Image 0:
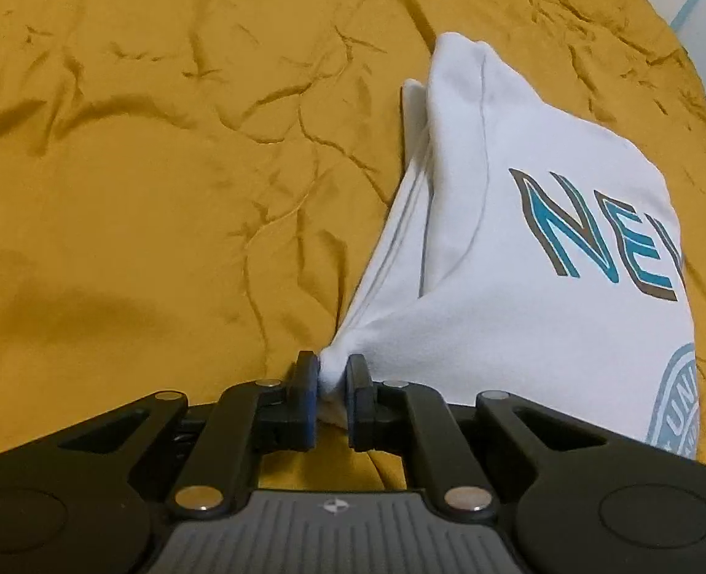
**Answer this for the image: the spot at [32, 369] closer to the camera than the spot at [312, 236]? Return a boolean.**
true

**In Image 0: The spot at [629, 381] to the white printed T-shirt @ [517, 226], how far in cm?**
10 centimetres

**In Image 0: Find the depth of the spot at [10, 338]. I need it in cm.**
11 centimetres

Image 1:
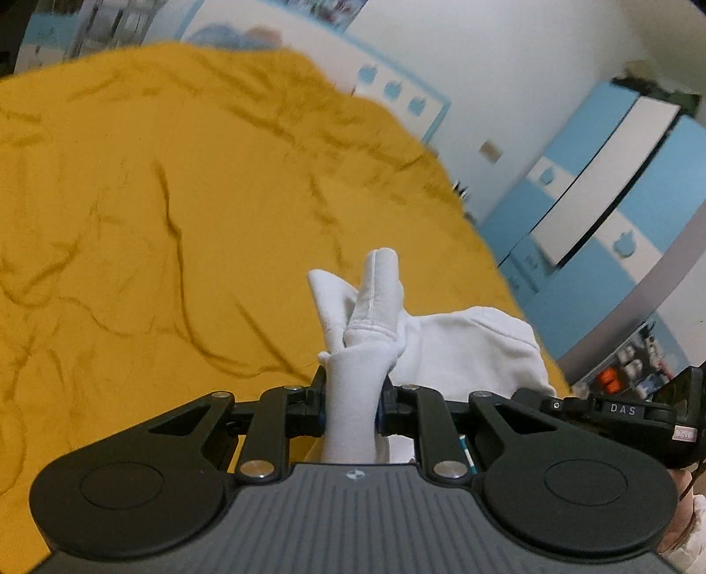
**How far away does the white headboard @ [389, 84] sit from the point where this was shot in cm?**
152 centimetres

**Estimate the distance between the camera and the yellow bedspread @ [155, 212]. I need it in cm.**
33 centimetres

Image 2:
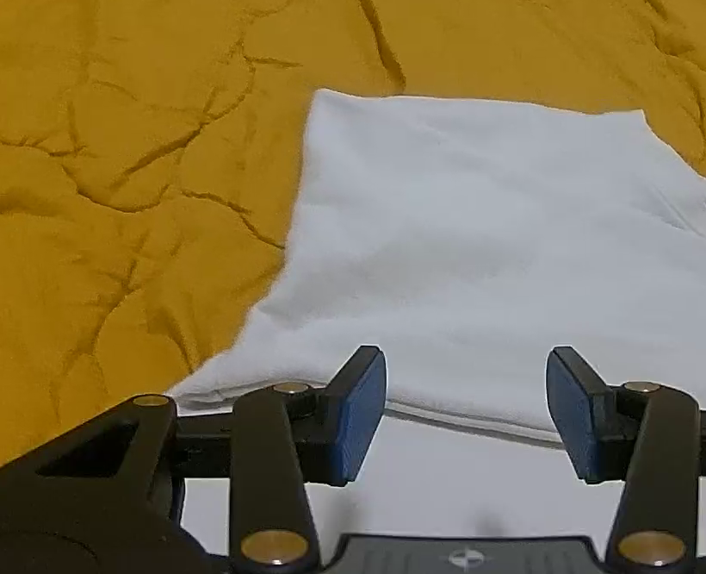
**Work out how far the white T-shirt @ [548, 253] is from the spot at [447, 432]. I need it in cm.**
12 centimetres

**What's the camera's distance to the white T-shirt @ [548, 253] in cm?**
30 centimetres

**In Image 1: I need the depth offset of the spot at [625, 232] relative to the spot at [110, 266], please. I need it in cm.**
98 centimetres

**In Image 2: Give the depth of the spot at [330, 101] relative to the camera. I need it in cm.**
36 centimetres

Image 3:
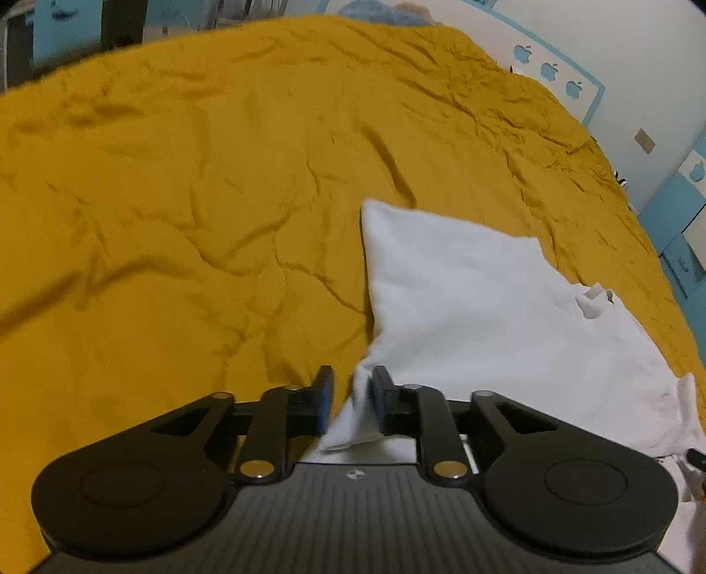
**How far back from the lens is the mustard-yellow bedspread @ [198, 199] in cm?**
23 centimetres

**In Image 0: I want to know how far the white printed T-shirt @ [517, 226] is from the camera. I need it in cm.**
21 centimetres

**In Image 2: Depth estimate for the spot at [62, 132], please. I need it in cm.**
33 centimetres

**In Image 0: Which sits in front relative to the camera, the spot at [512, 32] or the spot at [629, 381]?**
the spot at [629, 381]

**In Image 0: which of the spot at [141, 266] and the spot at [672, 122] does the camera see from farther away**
the spot at [672, 122]

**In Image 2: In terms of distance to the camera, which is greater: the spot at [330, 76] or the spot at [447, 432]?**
the spot at [330, 76]

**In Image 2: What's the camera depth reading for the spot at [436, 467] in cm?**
22 centimetres

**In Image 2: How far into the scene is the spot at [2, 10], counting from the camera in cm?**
39 centimetres

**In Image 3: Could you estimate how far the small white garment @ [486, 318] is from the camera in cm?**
23 centimetres

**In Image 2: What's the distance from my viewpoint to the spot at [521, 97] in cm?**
41 centimetres

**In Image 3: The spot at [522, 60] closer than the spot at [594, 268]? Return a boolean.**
false

